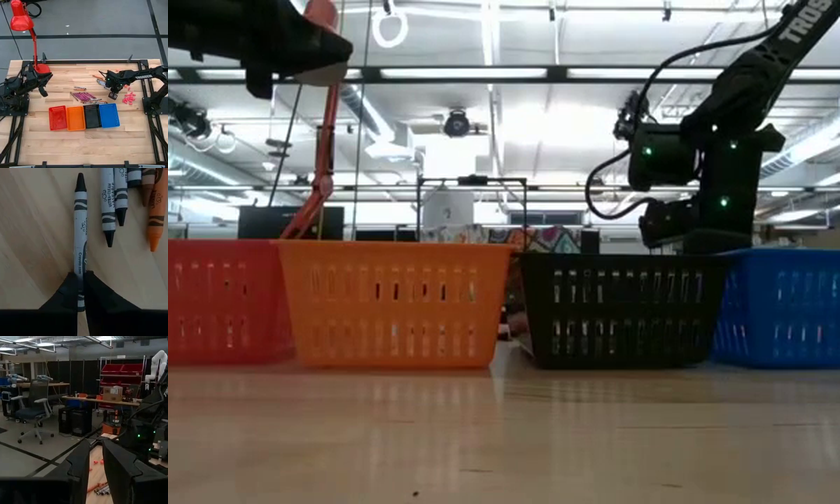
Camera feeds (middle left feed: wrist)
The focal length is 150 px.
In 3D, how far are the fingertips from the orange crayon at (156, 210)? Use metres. 0.066 m
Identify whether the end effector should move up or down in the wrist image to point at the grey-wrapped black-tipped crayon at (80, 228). up
